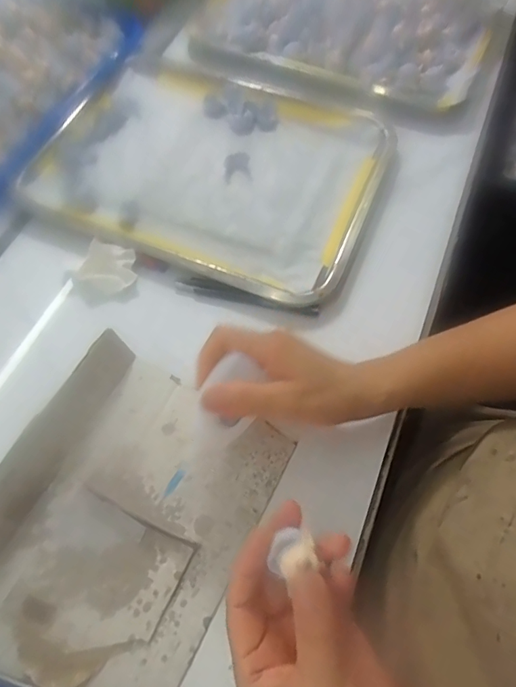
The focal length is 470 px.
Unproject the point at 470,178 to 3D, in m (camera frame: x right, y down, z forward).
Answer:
(0.230, -0.179, 0.513)

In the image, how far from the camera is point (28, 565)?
33.7cm

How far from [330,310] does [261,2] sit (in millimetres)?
438

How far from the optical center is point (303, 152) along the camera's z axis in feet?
1.72

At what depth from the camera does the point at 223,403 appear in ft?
1.02

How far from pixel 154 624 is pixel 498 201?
522 mm

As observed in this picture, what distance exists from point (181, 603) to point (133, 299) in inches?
10.13

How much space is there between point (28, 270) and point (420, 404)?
1.218 feet

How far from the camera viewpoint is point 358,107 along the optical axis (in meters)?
0.53

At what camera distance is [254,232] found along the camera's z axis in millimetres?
475

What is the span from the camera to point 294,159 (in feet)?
1.71

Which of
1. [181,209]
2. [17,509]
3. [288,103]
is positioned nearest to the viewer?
[17,509]

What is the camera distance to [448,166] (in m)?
0.51

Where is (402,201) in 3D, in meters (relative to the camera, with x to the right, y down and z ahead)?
(0.150, -0.148, 0.490)

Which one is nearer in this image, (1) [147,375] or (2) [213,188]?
(1) [147,375]

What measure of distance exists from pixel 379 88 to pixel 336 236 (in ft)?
0.70

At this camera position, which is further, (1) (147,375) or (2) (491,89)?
(2) (491,89)

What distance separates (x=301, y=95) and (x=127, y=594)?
53.1 cm

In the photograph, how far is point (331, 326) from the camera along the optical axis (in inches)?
17.00

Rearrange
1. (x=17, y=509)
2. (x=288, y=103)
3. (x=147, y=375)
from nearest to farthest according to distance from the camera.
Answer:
(x=17, y=509) → (x=147, y=375) → (x=288, y=103)

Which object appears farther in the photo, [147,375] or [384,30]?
[384,30]

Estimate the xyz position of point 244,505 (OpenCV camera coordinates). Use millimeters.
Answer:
(-10, 123, 358)

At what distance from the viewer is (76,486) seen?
0.36m
